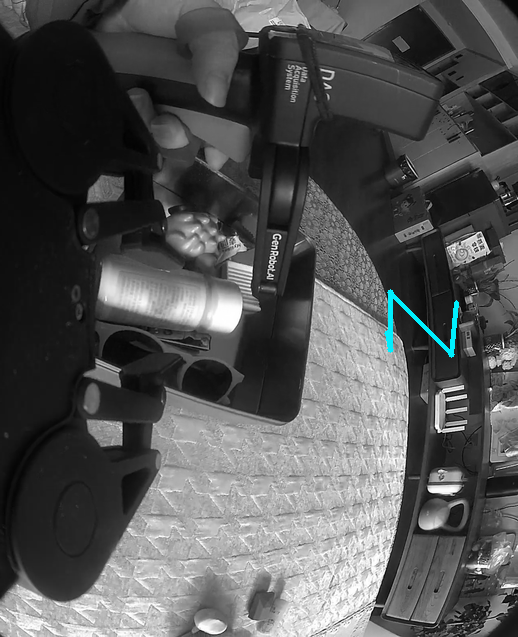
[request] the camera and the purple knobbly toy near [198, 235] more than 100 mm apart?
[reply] Yep.
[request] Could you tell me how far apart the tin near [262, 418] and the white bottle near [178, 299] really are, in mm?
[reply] About 98 mm.
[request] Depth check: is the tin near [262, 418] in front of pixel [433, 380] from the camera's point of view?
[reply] Yep.
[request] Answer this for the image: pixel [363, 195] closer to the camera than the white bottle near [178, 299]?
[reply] Nope.
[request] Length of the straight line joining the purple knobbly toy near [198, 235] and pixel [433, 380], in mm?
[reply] About 1636 mm.
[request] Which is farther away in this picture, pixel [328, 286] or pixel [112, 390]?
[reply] Pixel [328, 286].
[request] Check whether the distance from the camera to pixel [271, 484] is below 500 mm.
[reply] Yep.
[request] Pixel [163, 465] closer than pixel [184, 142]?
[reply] Nope.
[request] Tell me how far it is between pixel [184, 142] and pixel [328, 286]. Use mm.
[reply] About 294 mm.
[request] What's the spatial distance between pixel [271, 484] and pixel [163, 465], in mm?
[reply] About 113 mm.
